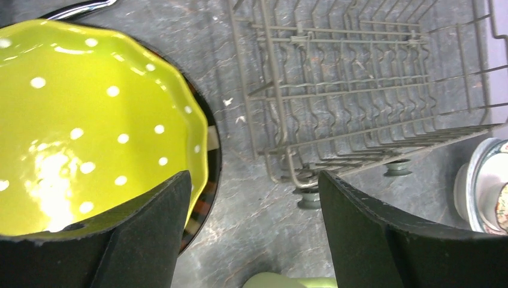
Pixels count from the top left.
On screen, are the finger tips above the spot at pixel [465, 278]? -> Yes.
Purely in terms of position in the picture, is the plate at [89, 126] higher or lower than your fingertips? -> The plate at [89, 126] is higher in the picture.
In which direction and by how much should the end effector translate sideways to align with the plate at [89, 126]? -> Roughly 13.3 cm to the left for the plate at [89, 126].
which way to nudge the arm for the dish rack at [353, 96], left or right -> Right, I think.
